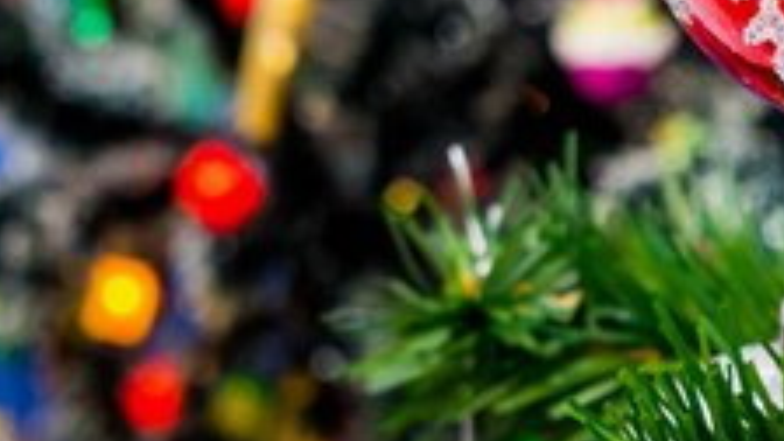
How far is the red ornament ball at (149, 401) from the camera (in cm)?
155.0
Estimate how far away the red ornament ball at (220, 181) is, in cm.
146.7
